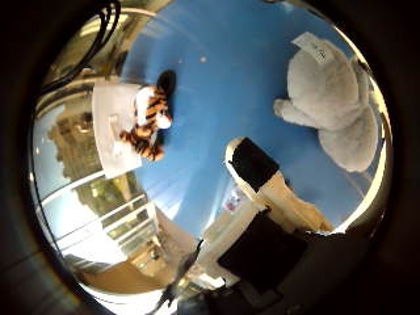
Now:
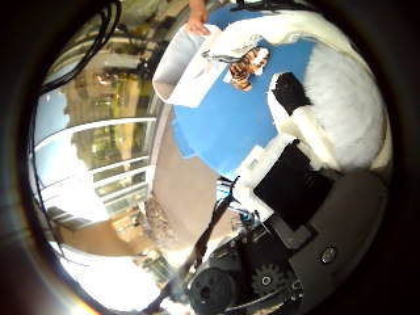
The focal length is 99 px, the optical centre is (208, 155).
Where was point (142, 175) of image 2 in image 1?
[144, 212]
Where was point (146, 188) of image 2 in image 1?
[152, 223]
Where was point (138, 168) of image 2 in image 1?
[141, 206]
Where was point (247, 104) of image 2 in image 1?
[174, 168]
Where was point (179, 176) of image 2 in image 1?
hidden
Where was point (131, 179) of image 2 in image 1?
[137, 217]
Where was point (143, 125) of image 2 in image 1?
hidden
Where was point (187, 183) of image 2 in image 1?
hidden
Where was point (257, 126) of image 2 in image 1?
[194, 195]
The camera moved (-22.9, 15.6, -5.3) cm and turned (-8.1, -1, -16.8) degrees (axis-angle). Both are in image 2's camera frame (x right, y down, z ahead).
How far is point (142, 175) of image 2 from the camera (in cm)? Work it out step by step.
In image 1: (144, 212)
Lens distortion: too large to triangulate
Depth by eye ≈ 270.7 cm
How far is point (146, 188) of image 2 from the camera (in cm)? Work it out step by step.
In image 1: (152, 223)
Lens distortion: too large to triangulate
Depth by eye ≈ 326.9 cm
